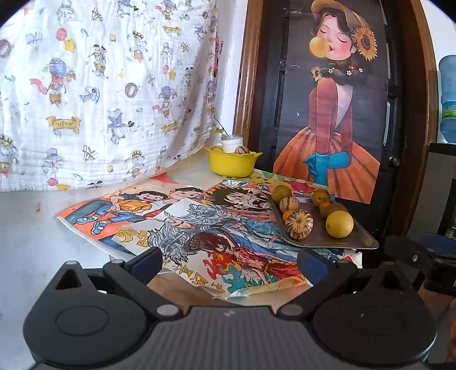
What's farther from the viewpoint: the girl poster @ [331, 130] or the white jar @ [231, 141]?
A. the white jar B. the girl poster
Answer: B
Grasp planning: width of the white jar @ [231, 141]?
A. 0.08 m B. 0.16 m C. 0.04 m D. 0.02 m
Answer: A
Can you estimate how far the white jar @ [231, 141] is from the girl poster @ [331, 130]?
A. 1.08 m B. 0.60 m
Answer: B
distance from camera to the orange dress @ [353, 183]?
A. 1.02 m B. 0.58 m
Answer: A
